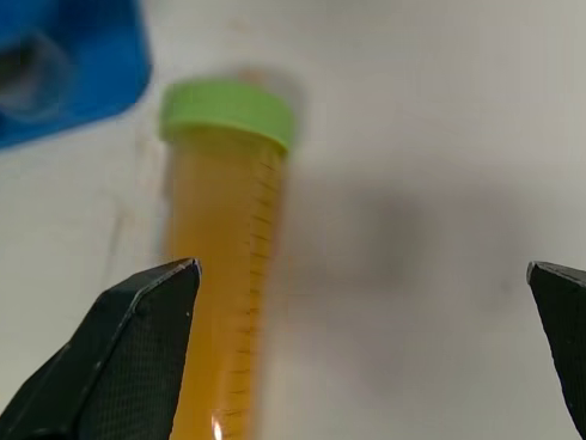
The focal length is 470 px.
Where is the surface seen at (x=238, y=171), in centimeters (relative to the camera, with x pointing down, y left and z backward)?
(-1.3, 1.4, -12.8)

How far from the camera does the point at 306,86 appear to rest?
0.492ft

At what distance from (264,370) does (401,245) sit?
0.052 meters

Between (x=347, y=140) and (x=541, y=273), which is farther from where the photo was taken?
(x=347, y=140)

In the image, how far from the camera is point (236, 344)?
0.122 meters

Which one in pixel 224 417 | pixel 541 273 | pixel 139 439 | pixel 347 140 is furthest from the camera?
pixel 347 140

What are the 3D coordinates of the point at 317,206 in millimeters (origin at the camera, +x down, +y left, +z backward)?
(-4, -7, -141)

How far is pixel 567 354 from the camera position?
8.3cm

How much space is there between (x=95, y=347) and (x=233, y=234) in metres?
0.065

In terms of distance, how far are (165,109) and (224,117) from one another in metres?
0.017

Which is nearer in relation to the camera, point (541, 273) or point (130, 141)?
point (541, 273)

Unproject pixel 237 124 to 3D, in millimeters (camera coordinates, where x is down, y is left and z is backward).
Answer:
(-25, 14, -125)

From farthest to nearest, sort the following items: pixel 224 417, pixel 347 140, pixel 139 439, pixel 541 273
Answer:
pixel 347 140 → pixel 224 417 → pixel 541 273 → pixel 139 439

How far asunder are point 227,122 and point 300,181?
0.101 feet

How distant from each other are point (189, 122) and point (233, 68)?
4.1 cm

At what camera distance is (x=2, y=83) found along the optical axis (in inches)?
5.76

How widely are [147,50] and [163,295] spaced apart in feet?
0.367

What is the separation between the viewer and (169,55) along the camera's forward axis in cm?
16.4

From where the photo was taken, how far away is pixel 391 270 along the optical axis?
0.131m

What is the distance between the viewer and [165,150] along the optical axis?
0.158 meters

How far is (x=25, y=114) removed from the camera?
6.29 inches

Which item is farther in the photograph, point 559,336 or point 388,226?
point 388,226

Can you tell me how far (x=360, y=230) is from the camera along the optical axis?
0.136 m
